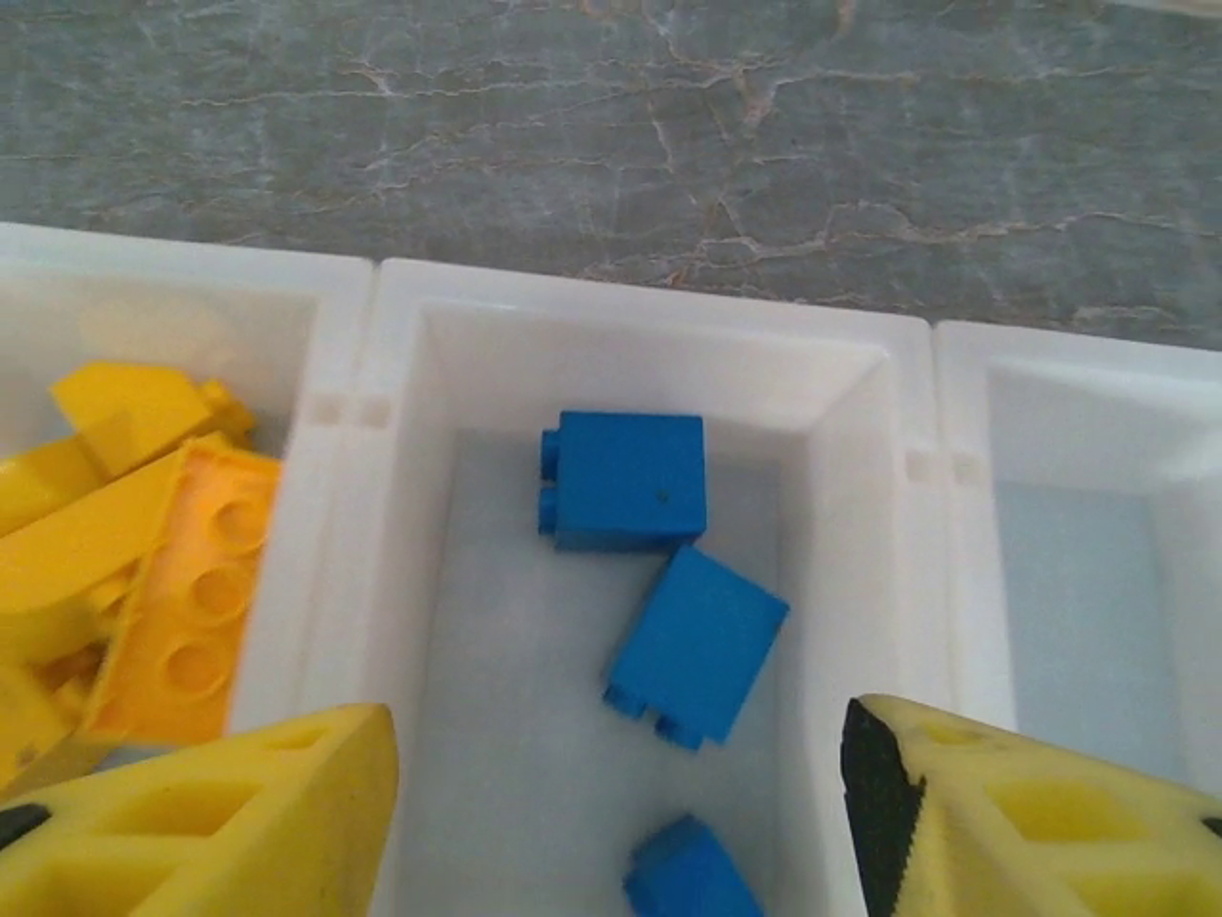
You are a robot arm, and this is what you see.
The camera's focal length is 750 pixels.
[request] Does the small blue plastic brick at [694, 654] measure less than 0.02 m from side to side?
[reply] no
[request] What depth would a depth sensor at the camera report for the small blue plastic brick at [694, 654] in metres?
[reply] 0.182 m
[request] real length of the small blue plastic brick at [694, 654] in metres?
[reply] 0.044 m
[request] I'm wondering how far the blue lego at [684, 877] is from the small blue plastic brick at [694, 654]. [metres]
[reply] 0.049 m
